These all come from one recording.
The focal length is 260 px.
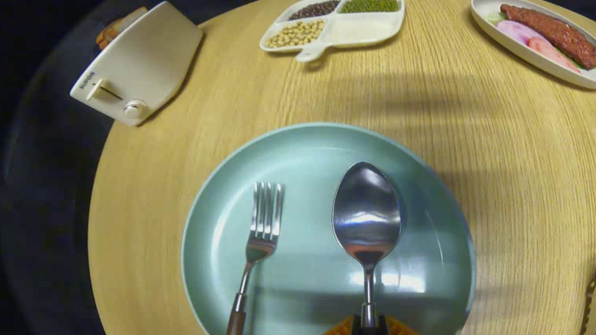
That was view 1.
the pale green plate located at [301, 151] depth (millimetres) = 196
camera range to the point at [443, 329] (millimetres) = 107
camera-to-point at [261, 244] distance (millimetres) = 187
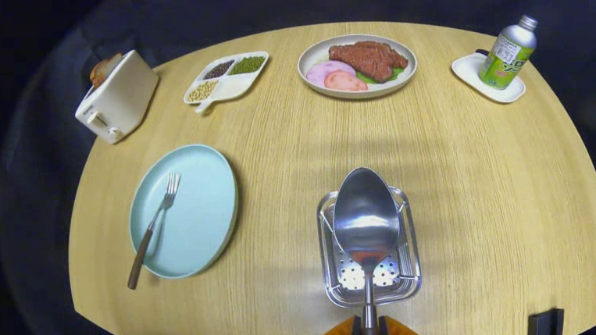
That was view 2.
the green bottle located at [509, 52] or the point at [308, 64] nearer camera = green bottle located at [509, 52]
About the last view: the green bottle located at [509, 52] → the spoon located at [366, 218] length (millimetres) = 417
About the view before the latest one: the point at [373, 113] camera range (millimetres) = 206
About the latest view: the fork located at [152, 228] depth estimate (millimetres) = 345
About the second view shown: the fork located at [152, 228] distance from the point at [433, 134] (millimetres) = 449
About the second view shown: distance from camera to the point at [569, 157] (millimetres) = 261
